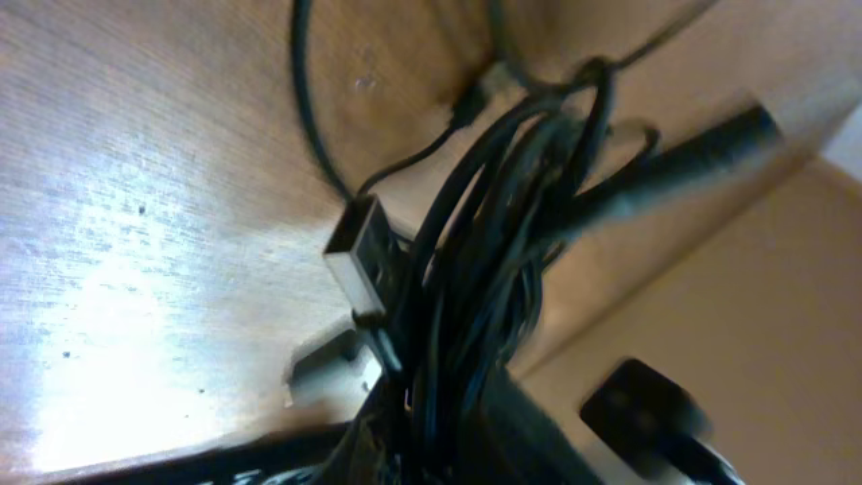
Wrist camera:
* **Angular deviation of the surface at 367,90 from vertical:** 90°
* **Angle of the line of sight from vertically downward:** 62°
